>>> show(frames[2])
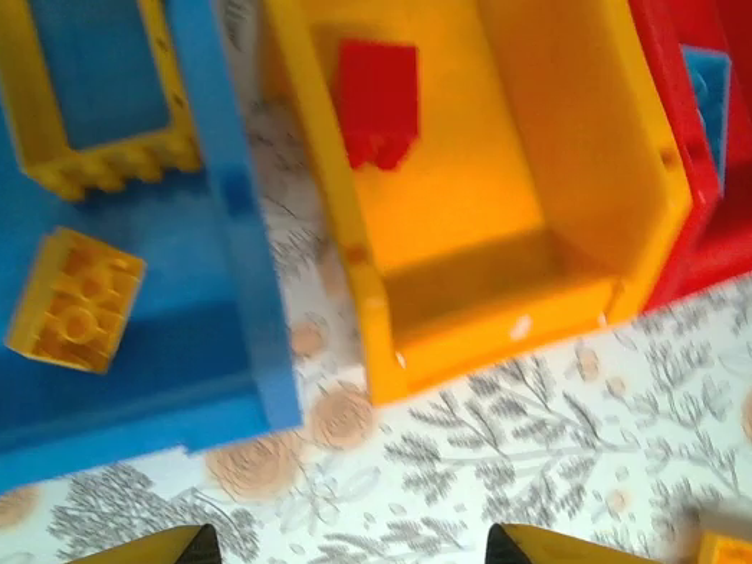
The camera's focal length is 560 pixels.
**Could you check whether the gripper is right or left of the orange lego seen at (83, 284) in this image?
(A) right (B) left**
A

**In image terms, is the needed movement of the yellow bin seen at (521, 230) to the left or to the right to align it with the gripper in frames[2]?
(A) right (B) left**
B

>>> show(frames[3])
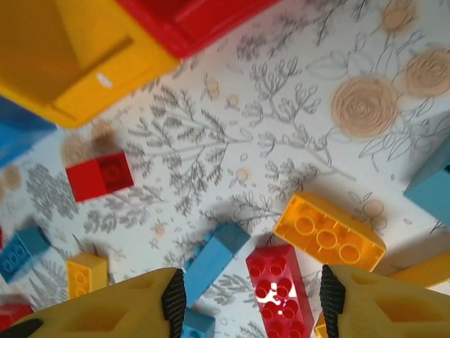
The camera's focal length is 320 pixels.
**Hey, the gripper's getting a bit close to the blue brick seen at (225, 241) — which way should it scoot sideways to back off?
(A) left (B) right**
B

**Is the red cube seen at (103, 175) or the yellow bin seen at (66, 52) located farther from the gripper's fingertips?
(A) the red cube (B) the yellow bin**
B

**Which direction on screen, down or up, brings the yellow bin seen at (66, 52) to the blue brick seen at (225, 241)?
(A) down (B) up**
A

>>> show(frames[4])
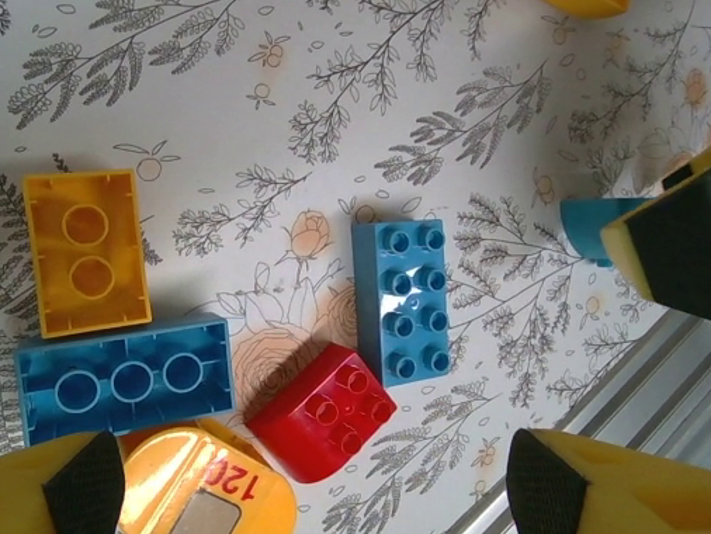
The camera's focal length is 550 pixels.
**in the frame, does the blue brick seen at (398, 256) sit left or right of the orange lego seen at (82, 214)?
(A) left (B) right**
B

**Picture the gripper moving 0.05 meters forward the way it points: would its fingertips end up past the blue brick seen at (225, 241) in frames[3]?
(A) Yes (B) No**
B

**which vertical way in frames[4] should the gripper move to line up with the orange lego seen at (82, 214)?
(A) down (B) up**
B

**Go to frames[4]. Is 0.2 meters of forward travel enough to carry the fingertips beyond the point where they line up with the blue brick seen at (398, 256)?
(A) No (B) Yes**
B

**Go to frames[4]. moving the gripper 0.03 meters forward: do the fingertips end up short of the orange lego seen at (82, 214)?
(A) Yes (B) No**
A

